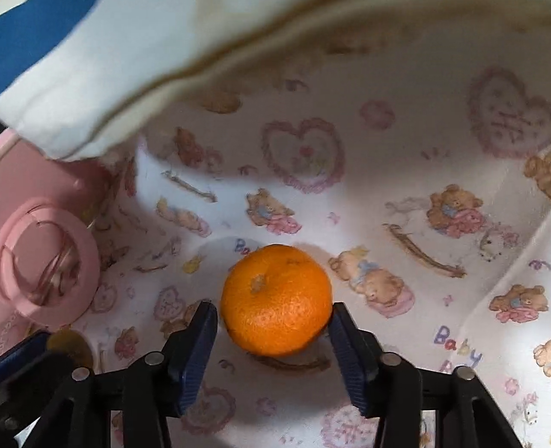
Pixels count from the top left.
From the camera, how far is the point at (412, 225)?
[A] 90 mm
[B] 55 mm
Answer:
[A]
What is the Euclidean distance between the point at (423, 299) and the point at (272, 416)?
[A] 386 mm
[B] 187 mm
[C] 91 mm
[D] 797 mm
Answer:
[C]
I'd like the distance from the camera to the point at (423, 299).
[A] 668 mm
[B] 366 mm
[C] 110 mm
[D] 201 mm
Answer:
[C]
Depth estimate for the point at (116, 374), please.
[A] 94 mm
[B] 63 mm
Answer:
[B]
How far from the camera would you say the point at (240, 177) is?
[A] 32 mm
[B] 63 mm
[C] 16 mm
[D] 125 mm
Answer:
[D]
